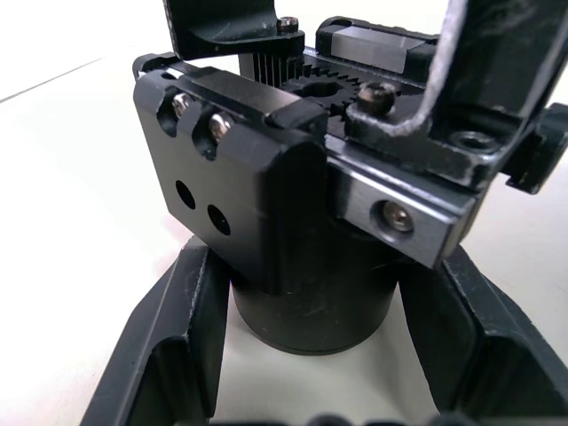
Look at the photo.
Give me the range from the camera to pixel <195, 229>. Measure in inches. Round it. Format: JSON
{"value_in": 3}
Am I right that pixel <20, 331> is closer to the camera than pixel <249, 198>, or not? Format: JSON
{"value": false}
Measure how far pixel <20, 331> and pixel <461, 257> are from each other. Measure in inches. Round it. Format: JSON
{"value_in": 4}
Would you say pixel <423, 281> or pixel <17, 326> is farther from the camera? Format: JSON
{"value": "pixel <17, 326>"}
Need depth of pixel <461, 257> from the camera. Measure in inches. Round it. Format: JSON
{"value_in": 3}
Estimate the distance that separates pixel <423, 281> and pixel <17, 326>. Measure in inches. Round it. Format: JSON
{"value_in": 4}
